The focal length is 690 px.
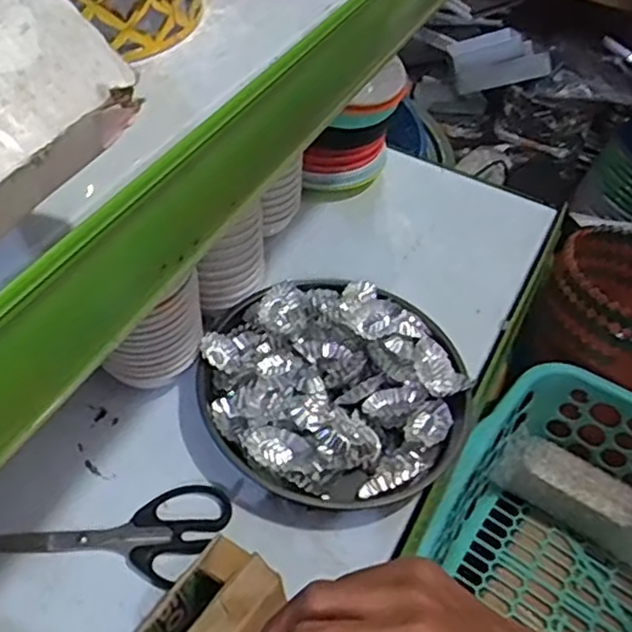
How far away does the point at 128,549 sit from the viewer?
485 mm

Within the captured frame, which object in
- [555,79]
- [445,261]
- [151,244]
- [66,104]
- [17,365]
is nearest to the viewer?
[66,104]

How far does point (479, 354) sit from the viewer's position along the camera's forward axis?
24.96 inches

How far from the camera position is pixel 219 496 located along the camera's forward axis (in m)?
0.519

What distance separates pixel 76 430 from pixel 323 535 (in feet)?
0.696

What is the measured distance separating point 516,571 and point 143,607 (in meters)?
0.423

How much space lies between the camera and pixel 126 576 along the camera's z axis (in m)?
0.474

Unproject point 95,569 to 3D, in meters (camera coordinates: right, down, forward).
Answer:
(-0.153, 0.175, 0.478)

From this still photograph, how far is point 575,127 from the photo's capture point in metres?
1.878

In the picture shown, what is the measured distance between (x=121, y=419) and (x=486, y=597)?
41.3cm

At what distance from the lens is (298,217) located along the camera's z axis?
0.731m

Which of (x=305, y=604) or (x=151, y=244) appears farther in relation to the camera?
(x=305, y=604)

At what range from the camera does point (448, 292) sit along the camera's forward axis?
697mm

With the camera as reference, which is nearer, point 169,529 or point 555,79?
point 169,529

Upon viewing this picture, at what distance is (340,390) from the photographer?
0.581 meters

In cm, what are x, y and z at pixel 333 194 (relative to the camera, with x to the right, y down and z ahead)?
(1.8, -13.3, 75.2)

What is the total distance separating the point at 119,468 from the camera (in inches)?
20.91

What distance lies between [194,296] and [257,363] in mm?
73

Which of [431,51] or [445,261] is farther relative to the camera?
[431,51]

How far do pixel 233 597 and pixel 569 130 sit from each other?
178.5 cm

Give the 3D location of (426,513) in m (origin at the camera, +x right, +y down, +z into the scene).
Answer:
(0.092, 0.165, 0.589)

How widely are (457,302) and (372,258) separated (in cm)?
9.8

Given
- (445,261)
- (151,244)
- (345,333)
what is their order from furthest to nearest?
1. (445,261)
2. (345,333)
3. (151,244)
